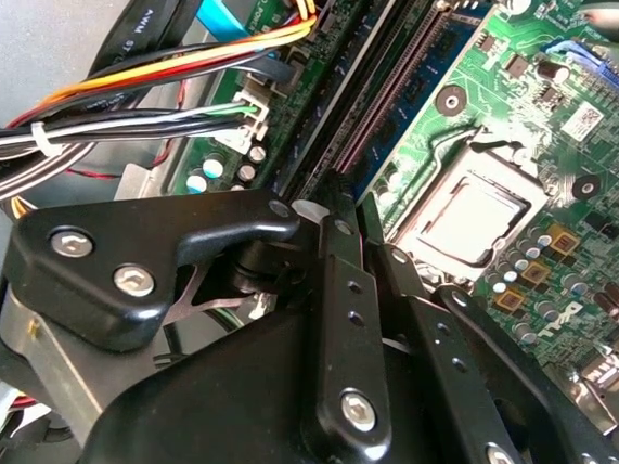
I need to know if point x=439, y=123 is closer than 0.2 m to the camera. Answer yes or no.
Yes
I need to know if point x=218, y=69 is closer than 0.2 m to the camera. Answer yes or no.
Yes
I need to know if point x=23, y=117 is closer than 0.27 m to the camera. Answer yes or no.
Yes
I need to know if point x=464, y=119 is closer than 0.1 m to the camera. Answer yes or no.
No
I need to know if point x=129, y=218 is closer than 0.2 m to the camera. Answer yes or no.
Yes
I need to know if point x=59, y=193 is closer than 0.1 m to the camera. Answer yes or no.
No
